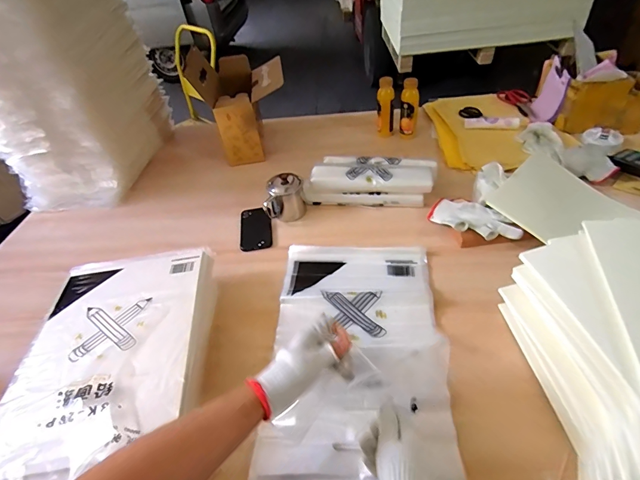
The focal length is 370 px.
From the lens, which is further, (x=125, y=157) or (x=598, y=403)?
(x=125, y=157)

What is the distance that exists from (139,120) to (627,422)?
115.7cm

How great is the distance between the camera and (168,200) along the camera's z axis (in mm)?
1032

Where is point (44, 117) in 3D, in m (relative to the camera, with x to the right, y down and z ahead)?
(-0.614, -0.272, 0.824)

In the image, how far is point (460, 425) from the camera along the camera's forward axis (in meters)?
0.547

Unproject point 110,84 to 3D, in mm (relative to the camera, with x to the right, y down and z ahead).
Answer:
(-512, -379, 901)

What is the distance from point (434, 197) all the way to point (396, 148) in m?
0.259

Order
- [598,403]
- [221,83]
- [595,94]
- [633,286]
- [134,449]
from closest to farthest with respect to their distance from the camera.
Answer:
[134,449], [598,403], [633,286], [595,94], [221,83]

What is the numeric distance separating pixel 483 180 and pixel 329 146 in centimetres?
48.5

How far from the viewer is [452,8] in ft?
5.994

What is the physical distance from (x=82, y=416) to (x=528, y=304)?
677 millimetres

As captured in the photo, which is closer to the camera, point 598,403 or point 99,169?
point 598,403

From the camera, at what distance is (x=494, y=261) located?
75.4cm

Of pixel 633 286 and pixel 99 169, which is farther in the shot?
pixel 99 169

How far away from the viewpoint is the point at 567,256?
20.67 inches

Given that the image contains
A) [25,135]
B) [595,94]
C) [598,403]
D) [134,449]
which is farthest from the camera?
[595,94]

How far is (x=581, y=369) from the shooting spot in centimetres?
48.0

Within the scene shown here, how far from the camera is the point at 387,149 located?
3.706ft

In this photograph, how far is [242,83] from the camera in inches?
50.81

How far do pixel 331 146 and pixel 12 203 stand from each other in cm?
179.2

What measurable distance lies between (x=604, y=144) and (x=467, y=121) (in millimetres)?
347

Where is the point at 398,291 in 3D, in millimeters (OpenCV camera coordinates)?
(155, 101, 728)

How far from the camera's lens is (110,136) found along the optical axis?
36.47 inches
